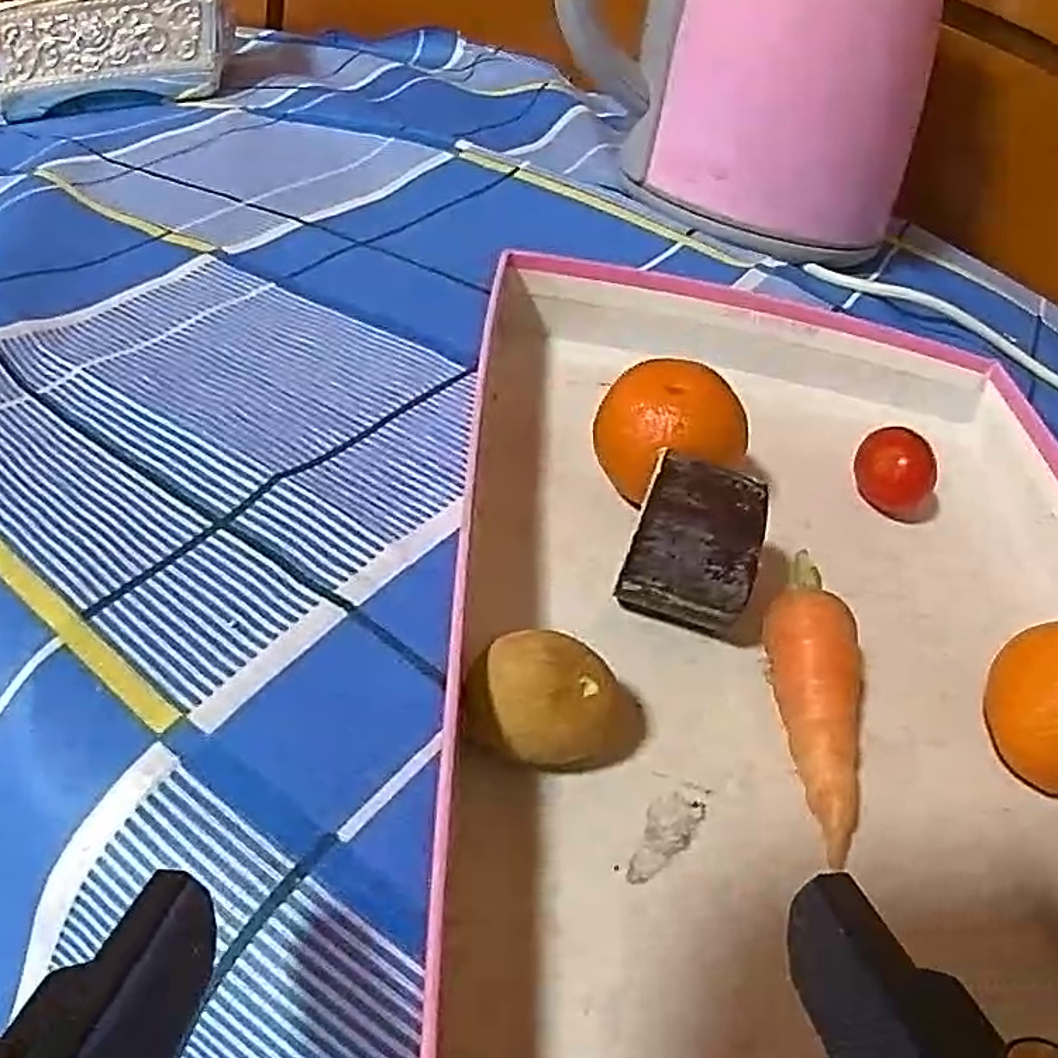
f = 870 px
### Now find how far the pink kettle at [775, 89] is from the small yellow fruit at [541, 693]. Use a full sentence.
The direct distance between the small yellow fruit at [541, 693] and the pink kettle at [775, 89] works out to 31.3 cm.

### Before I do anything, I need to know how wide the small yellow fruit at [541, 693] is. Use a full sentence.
Edge to edge, the small yellow fruit at [541, 693] spans 2.8 cm.

